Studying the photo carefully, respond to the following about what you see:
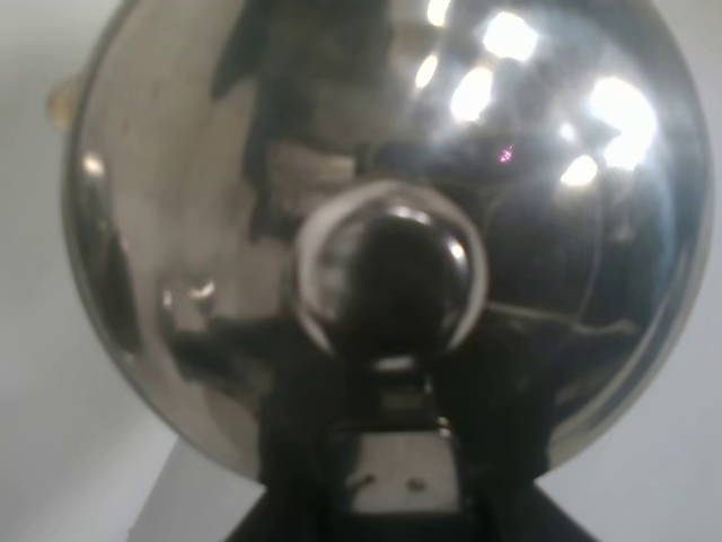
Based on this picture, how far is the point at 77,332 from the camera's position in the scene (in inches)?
8.68

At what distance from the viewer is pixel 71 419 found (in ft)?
0.77

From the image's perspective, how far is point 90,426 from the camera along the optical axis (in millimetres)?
245

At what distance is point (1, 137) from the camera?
0.17 meters

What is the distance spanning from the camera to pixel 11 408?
20.8 centimetres

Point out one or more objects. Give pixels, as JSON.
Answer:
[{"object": "lid", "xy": [389, 226]}]

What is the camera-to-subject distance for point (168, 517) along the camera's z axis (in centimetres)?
30.7

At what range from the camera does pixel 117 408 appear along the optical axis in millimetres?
254

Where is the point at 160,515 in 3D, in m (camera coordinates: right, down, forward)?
(-0.090, 0.108, 0.308)

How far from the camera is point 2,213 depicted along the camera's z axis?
0.17 m
